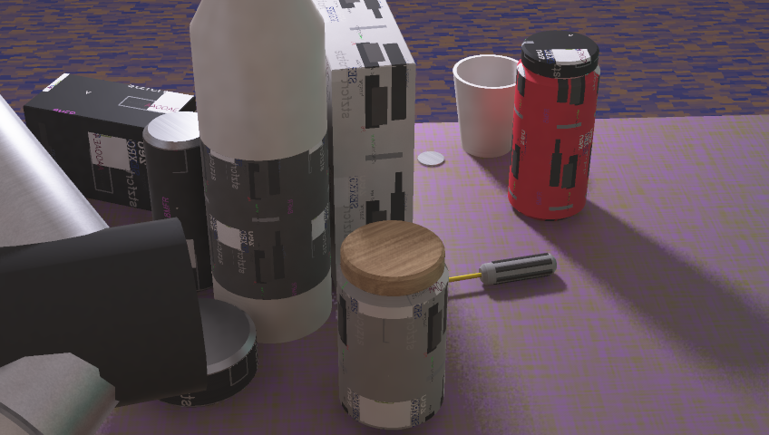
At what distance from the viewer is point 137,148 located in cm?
100.4

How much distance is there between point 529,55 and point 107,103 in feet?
1.16

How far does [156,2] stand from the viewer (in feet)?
10.87

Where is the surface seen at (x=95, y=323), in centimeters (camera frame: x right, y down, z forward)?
(-14.1, 5.2, 59.7)

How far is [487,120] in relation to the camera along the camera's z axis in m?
1.08

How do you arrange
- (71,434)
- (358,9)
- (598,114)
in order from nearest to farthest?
(71,434) < (358,9) < (598,114)

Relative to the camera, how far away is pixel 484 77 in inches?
44.27

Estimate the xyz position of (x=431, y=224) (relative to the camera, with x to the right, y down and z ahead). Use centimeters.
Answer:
(3.9, 0.6, 102.2)

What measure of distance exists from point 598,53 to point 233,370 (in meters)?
0.38

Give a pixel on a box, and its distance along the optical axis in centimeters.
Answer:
(367, 118), 86.1 centimeters

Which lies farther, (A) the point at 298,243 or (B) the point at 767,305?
(B) the point at 767,305

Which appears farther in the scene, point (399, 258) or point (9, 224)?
point (399, 258)

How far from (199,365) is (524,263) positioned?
15.24 inches

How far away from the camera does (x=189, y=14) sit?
10.665 ft

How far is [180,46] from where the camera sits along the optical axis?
308.4 centimetres

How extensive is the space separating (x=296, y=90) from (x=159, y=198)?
0.17 metres

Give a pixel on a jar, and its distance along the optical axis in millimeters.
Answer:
(553, 124), 969 millimeters

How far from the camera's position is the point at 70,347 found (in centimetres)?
59.4

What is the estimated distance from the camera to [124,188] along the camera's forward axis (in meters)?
1.03
